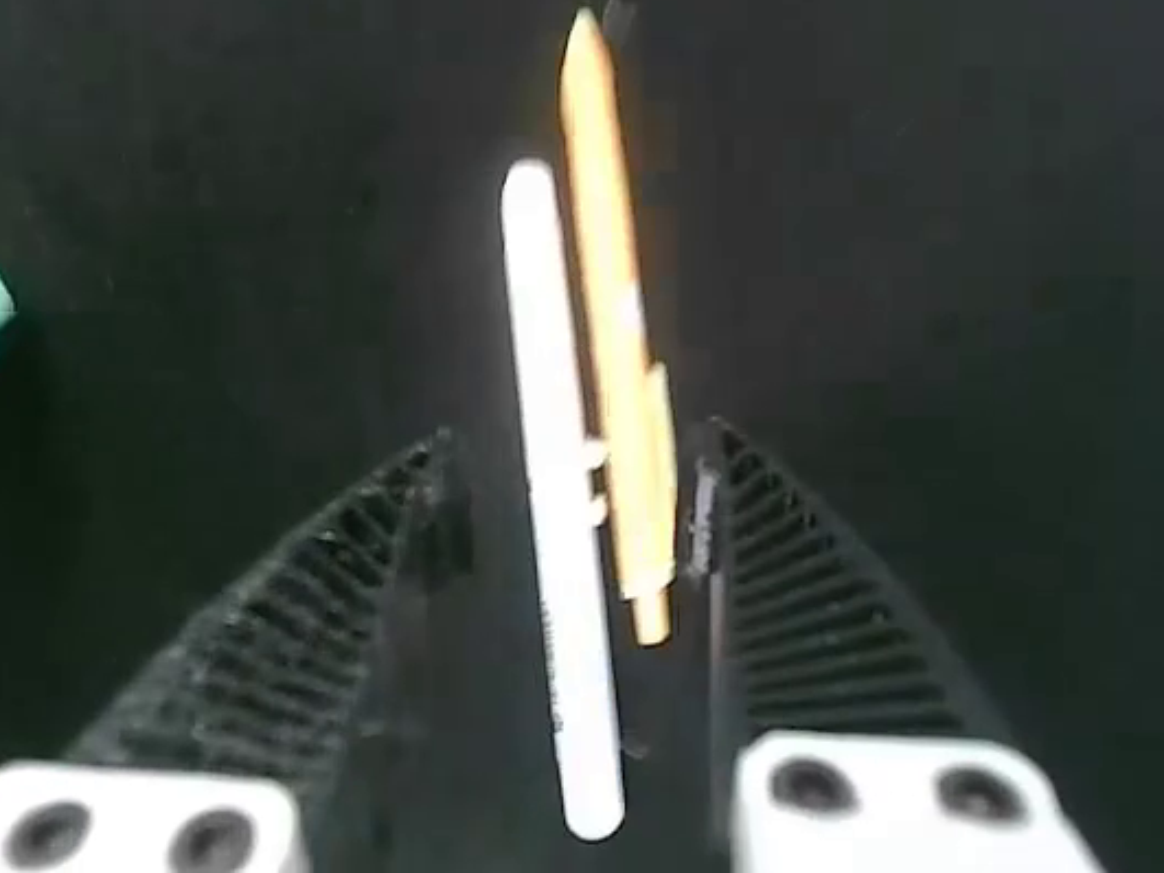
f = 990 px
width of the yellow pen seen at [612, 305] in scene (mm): 13
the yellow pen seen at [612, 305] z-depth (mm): 224
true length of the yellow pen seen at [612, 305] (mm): 147
